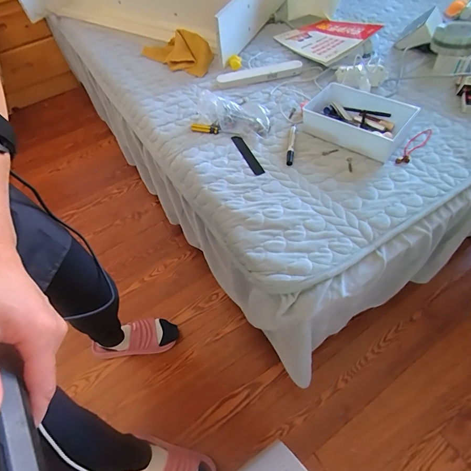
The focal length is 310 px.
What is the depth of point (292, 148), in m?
0.702
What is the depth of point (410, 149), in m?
0.678
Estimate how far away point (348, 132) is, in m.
0.681
